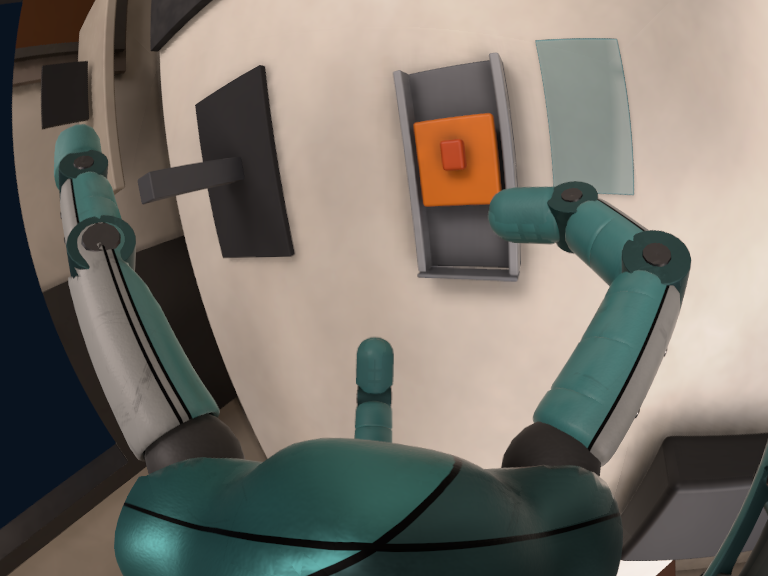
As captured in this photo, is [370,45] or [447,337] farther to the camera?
[447,337]

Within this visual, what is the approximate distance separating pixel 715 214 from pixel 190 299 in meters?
2.254

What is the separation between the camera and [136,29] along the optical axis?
3.965 feet

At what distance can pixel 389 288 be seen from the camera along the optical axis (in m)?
0.352

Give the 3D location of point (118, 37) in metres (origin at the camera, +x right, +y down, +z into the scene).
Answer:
(-1.502, -1.417, 1.059)

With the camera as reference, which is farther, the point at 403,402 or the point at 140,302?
the point at 403,402

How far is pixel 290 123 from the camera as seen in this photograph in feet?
1.089

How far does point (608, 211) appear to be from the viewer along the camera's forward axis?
0.075 m

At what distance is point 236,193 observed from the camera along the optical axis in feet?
1.304

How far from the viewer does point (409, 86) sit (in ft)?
0.822

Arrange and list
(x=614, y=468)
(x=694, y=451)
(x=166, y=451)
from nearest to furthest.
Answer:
(x=166, y=451)
(x=694, y=451)
(x=614, y=468)

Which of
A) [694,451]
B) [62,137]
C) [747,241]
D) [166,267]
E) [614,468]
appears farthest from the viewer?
[166,267]

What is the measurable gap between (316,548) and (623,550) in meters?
0.481

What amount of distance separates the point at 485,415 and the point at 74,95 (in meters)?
1.700

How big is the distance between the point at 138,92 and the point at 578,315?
7.640 ft

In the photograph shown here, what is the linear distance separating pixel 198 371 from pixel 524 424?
2127 millimetres

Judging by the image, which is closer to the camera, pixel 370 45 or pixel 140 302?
pixel 140 302

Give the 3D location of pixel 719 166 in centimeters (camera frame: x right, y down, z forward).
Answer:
(27.1, -9.8, 15.7)

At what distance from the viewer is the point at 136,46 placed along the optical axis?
1256mm

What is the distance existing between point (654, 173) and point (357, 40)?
11.51 inches

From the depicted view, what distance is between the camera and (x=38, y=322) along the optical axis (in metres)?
0.176

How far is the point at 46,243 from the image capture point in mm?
1052

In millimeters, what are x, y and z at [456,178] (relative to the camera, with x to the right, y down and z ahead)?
(57, -87, 249)
